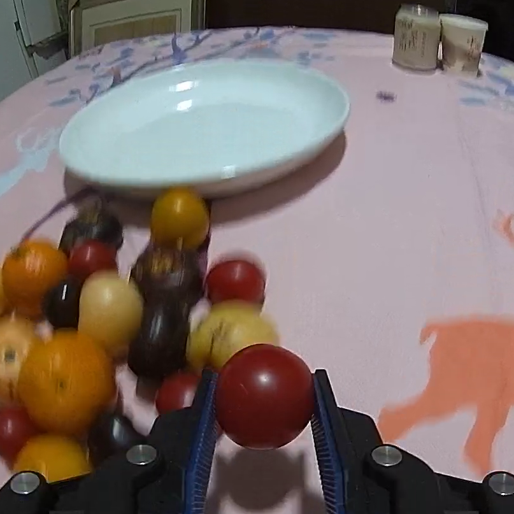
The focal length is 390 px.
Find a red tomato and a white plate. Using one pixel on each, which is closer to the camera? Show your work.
Red tomato: at (264, 387), depth ≈ 10.4 cm
White plate: at (218, 128), depth ≈ 33.9 cm
Depths: 10.4 < 33.9
Answer: red tomato
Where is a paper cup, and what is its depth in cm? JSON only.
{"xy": [462, 34], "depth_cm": 40.1}
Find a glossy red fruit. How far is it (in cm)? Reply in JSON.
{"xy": [9, 427], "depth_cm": 14.2}
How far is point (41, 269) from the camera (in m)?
0.20
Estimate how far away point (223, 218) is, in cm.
26.3
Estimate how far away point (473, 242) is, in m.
0.23
